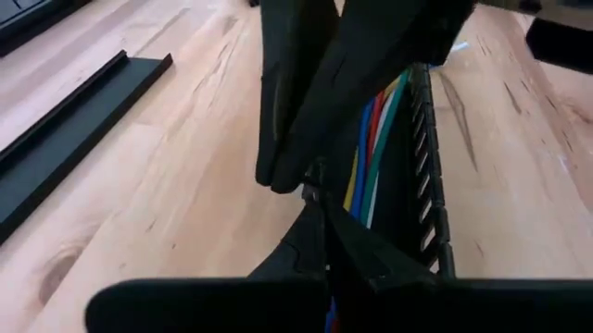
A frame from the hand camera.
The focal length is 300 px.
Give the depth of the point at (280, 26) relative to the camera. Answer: 0.091 m
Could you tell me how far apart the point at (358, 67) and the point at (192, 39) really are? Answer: 0.390 m
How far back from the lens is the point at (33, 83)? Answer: 0.365 m
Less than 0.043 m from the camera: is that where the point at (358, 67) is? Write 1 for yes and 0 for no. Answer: 0
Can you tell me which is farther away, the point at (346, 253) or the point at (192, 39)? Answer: the point at (192, 39)
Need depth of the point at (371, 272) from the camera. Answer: 0.062 m
